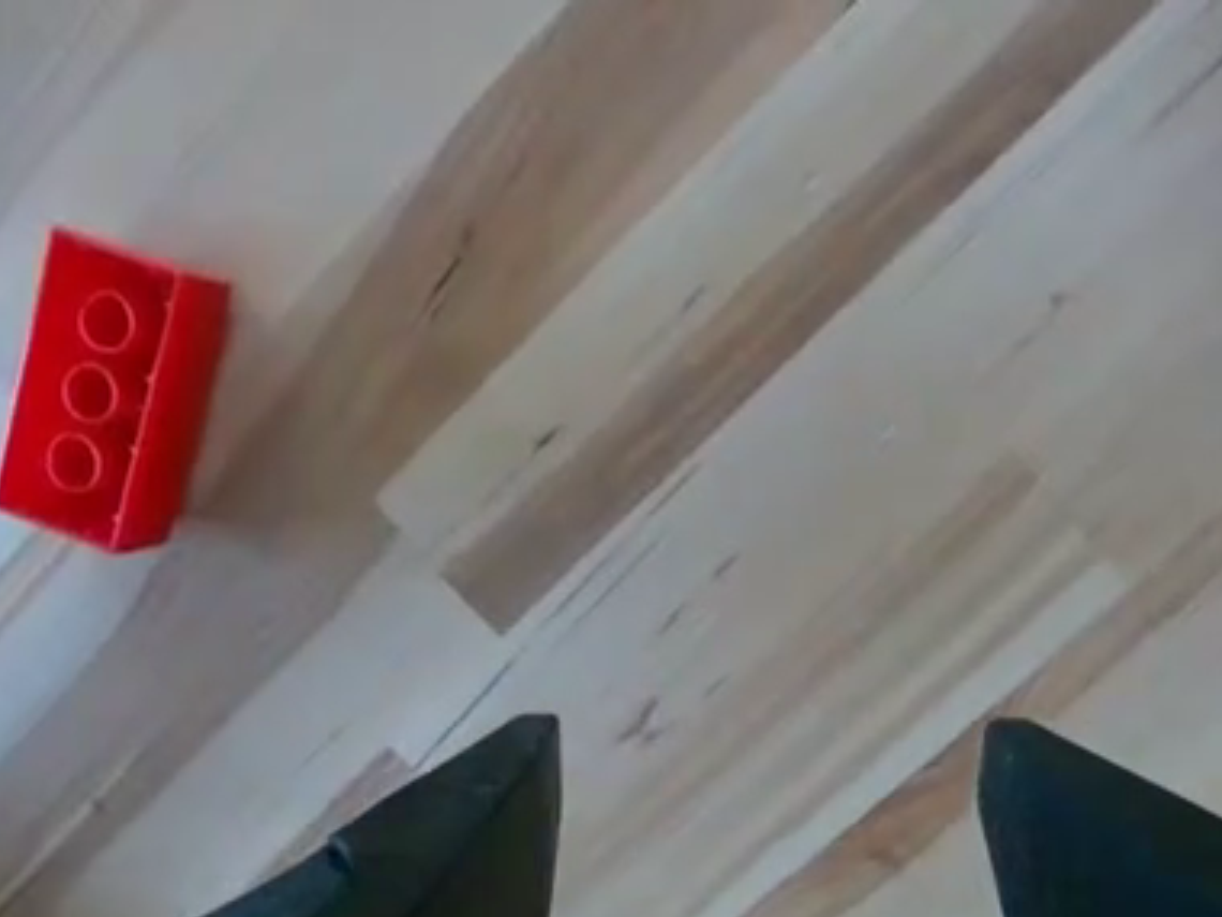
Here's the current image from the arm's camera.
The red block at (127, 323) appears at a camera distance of 9.0 inches.
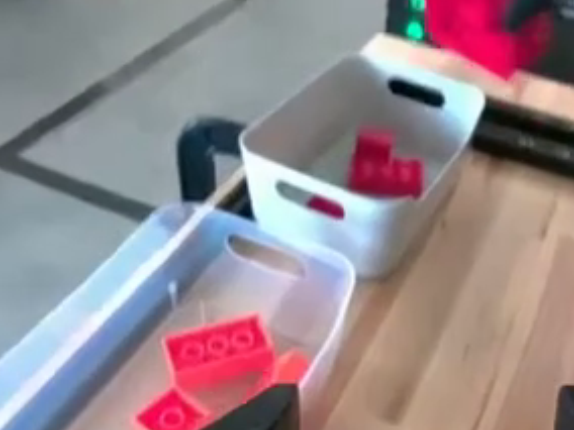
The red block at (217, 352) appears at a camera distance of 16.4 inches.
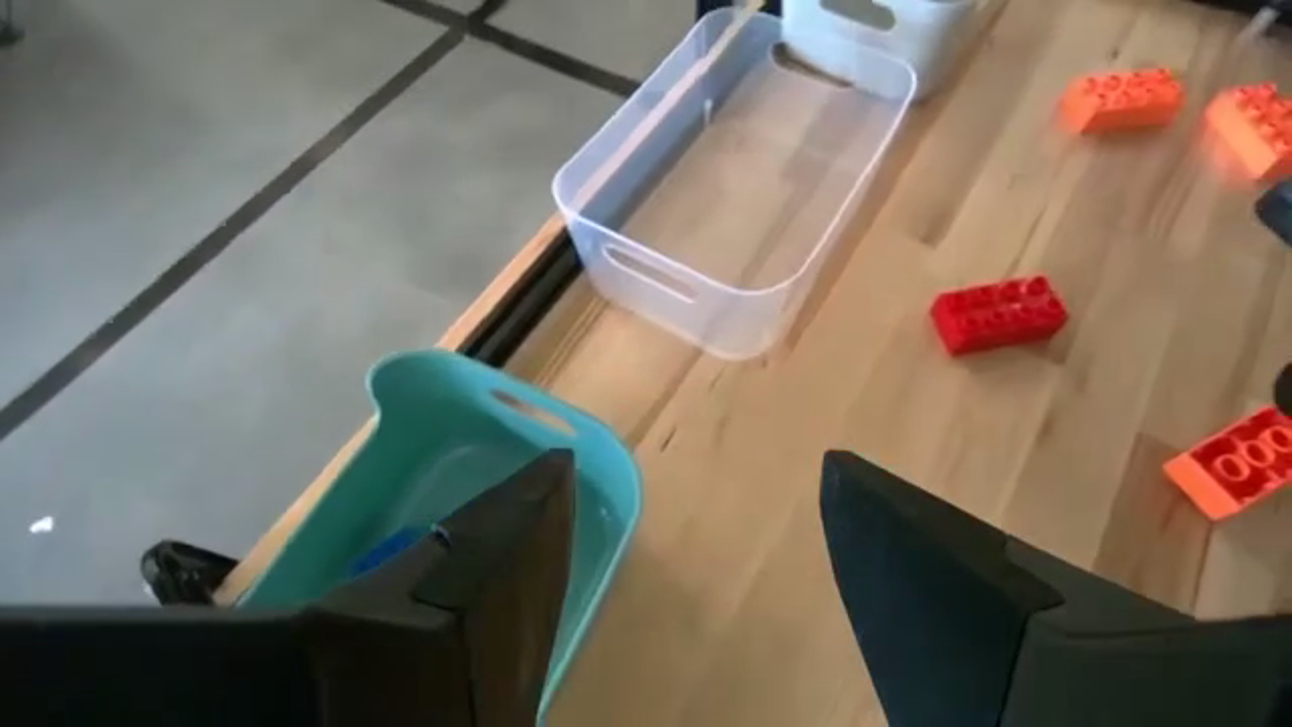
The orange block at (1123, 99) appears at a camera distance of 17.2 inches.
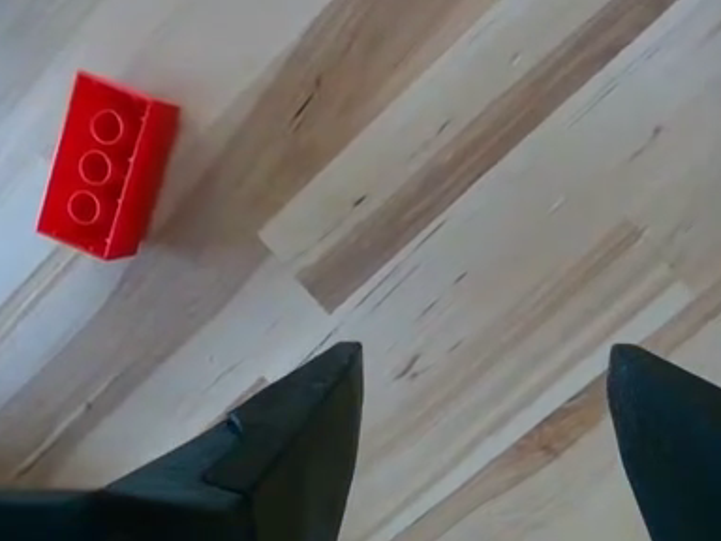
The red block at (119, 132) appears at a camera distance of 9.1 inches.
